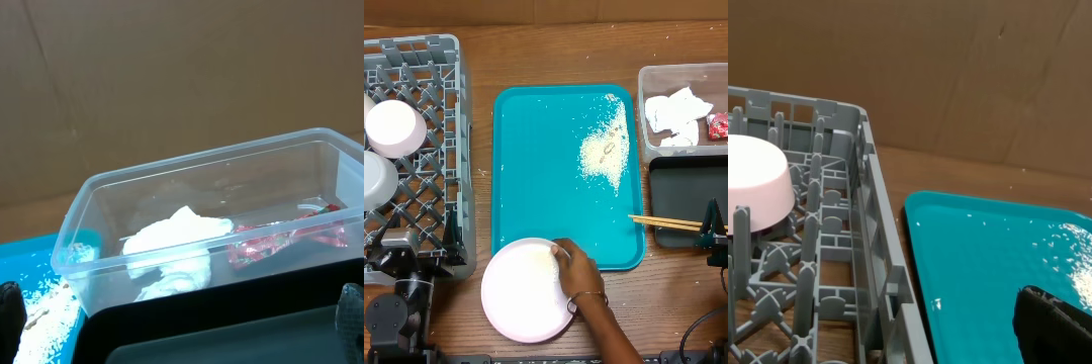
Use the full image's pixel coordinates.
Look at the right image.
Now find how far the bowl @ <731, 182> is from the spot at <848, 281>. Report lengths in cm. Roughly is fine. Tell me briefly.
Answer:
15cm
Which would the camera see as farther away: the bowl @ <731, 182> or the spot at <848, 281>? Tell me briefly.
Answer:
The spot at <848, 281>, I'd say.
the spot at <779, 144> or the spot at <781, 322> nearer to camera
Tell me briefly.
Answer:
Looks like the spot at <781, 322>.
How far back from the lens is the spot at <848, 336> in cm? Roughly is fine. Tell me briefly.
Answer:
27cm from the camera.
